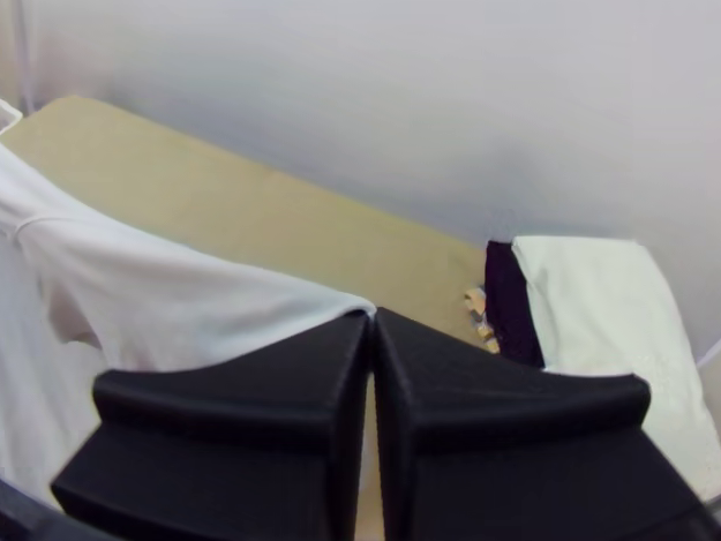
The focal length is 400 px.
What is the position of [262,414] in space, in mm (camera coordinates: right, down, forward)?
(-10, 16, 39)

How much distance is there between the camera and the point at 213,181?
0.527 metres

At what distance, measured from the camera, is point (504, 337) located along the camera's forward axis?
37.4 cm

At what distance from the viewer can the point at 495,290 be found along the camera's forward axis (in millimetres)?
389

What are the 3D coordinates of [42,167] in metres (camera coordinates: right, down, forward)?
(-0.538, -0.147, 0.489)

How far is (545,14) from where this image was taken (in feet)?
1.148

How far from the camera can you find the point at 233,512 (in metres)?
0.033

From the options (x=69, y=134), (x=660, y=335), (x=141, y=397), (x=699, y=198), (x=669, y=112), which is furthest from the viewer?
(x=69, y=134)

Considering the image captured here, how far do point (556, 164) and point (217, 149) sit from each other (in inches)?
19.98

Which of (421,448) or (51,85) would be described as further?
(51,85)

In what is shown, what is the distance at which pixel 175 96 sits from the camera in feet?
2.133

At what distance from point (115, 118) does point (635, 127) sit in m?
0.854

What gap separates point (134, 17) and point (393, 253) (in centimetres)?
66.7

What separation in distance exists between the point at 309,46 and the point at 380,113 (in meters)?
0.143

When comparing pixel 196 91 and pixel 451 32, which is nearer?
pixel 451 32

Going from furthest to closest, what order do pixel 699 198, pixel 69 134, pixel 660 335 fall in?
1. pixel 69 134
2. pixel 699 198
3. pixel 660 335

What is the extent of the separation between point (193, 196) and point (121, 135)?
0.243 metres

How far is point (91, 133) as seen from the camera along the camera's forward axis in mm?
567

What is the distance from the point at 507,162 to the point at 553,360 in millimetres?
299

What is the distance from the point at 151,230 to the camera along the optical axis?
45.0 cm

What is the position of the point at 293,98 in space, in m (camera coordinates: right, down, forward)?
(-0.105, -0.262, 0.564)

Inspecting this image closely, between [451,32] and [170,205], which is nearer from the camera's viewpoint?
[451,32]

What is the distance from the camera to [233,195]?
51.3cm
